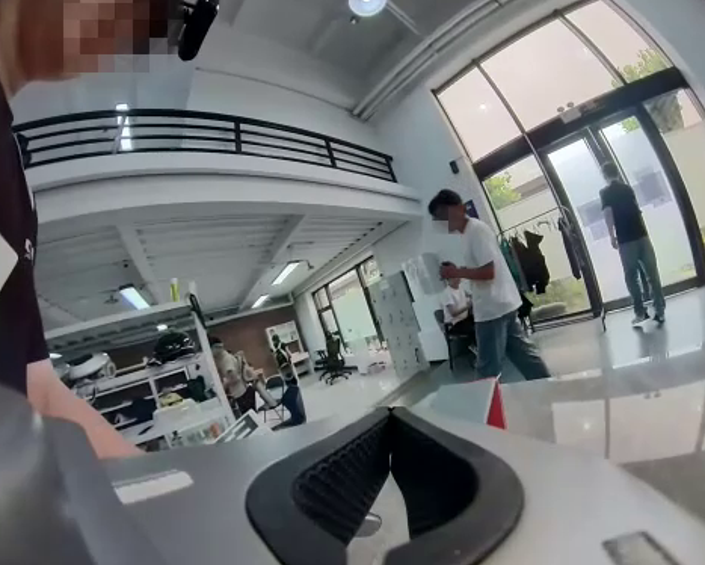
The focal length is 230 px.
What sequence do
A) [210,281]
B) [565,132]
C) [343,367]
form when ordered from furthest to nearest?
[343,367]
[210,281]
[565,132]

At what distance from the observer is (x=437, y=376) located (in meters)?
2.786

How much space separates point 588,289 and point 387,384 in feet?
11.099

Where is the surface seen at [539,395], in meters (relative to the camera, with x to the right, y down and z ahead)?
(0.440, 0.270, 0.395)

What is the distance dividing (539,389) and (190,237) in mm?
3644

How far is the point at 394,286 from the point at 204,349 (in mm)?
2947

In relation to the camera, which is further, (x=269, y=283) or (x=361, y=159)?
(x=269, y=283)

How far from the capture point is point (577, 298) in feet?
7.296

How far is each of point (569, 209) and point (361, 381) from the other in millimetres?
4595

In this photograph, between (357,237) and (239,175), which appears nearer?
(239,175)

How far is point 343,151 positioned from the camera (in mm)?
3325

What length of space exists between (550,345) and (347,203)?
9.864 feet

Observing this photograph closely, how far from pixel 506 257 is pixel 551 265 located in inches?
29.11

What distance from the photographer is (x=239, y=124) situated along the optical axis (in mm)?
2446

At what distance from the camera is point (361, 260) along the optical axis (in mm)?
5256

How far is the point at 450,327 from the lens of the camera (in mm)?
2640

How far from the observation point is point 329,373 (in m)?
5.454

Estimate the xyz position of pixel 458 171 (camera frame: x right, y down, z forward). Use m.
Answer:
(1.573, -1.745, 3.098)

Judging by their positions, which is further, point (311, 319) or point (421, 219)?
point (311, 319)

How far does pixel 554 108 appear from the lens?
1.997m

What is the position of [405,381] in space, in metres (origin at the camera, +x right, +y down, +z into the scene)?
(0.795, 1.547, 3.290)

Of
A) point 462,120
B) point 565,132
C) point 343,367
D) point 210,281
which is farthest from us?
point 343,367

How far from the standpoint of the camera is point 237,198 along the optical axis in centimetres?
202.6
